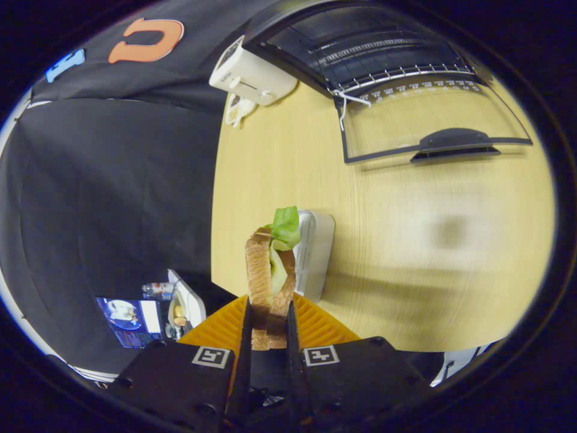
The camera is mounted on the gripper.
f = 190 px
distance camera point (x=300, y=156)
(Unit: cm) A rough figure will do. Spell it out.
thirty-one centimetres
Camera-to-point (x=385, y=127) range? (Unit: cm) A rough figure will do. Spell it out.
twenty centimetres
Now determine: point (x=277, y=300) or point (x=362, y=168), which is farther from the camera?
point (x=362, y=168)
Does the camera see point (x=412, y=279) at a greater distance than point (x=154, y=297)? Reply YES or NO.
NO
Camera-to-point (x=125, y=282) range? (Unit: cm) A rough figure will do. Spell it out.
seventy-six centimetres
